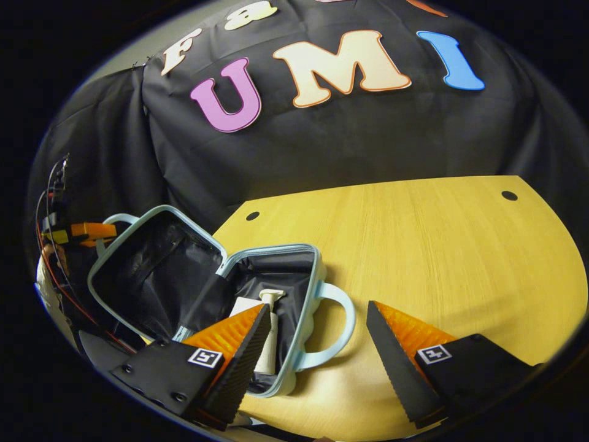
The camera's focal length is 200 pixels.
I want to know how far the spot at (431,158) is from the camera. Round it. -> 52 cm.
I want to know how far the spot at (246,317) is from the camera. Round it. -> 12 cm.
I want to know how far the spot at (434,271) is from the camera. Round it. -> 27 cm.
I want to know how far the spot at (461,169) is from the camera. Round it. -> 49 cm.
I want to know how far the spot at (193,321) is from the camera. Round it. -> 28 cm.
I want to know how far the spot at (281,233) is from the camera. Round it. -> 57 cm.
